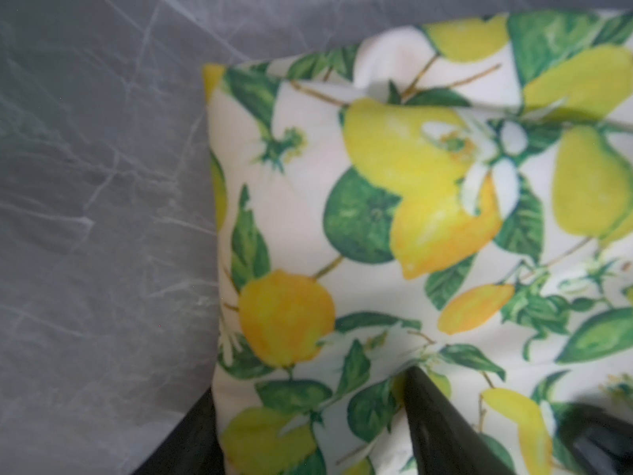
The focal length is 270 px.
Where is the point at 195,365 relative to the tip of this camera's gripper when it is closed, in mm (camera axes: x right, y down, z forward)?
(-45, -6, 2)

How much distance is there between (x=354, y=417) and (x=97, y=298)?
90 mm

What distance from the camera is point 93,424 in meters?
0.099

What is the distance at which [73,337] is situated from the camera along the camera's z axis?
0.092m

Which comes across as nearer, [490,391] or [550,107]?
[550,107]

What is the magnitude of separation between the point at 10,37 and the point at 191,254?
7.4 centimetres

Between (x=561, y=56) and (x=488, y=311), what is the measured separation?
0.061m

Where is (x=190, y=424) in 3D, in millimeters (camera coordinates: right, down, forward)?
(-32, 45, 70)

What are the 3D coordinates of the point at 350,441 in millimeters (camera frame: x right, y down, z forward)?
(10, 56, 79)

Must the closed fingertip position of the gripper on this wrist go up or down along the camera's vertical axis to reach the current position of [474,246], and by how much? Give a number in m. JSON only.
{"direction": "up", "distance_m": 0.048}

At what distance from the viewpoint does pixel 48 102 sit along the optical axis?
0.079m

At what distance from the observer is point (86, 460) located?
0.101 metres

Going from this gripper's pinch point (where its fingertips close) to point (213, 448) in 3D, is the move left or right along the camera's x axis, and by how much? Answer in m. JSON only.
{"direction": "left", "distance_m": 0.029}

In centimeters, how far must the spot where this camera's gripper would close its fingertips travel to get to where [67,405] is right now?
9.0

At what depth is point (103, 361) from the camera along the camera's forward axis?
3.72 inches

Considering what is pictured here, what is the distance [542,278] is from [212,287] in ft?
0.322

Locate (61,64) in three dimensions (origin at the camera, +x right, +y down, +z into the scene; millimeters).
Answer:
(-73, -47, 77)

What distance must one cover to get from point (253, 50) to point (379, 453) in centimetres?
12.7

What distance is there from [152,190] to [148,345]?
0.050m

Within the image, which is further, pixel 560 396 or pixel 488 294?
pixel 560 396

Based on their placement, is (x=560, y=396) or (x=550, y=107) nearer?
(x=550, y=107)

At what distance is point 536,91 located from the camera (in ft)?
0.192

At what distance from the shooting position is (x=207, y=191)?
0.086m

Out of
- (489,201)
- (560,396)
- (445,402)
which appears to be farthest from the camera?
(560,396)

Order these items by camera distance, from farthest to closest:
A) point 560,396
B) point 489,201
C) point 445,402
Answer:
point 560,396
point 445,402
point 489,201

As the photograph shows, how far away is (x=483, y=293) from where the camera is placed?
68mm

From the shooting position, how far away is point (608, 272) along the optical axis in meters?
0.075
